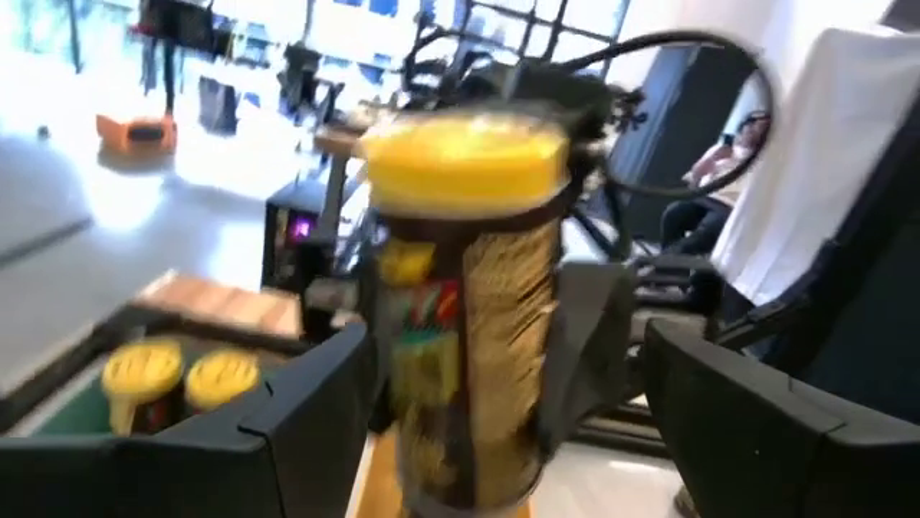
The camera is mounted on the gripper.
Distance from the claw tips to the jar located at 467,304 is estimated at 14 mm.
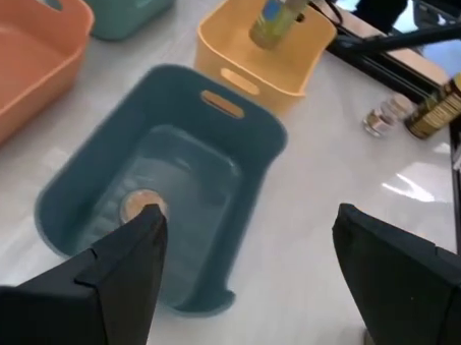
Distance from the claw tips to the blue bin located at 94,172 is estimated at 198 mm.
